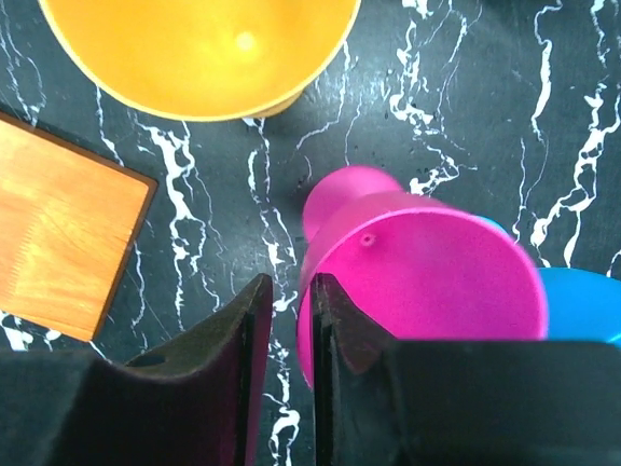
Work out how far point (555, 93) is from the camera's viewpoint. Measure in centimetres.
28.0 cm
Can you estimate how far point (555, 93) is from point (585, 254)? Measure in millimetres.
120 mm
